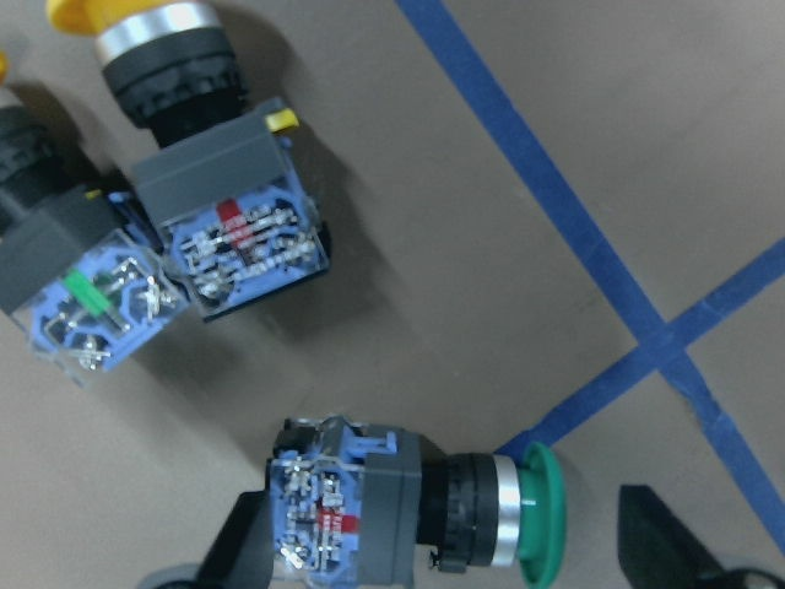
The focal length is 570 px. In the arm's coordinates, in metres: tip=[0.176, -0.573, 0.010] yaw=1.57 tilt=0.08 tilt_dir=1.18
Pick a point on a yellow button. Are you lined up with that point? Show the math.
Yellow button: at (66, 19)
Going straight down, the gripper lands at: (440, 500)
Gap right in the picture ≈ -0.082 m
Gap up in the picture ≈ 0.124 m
Picture right, in the arm's axes = (cos(yaw), sin(yaw)) = (cos(1.57), sin(1.57)) = (0.001, 1.000)
Picture up, in the arm's axes = (-sin(yaw), cos(yaw)) = (-1.000, 0.001)
Move = gap right × picture right + gap up × picture up = -0.082 × (0.001, 1.000) + 0.124 × (-1.000, 0.001) = (-0.124, -0.082) m
Target = tip + move = (0.176, -0.573) + (-0.124, -0.082) = (0.052, -0.655) m
Length of the move = √((-0.124)² + (-0.082)²) = 0.149 m
Lined up (within 0.02 m)? 0.149 ≥ 0.02, so no
